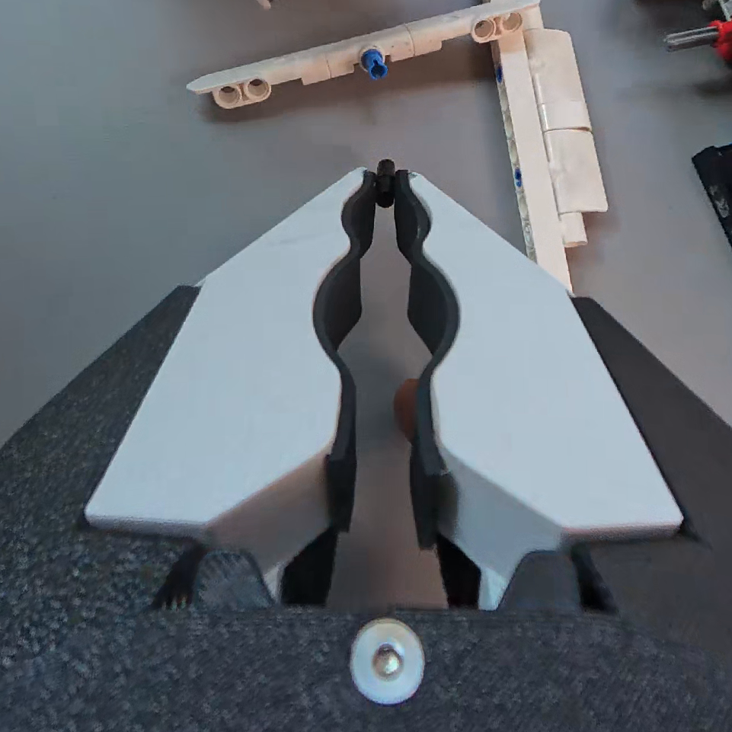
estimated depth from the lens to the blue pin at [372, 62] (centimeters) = 15.0
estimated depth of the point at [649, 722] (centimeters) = 5.3
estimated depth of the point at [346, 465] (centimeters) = 7.7
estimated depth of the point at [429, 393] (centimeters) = 8.1
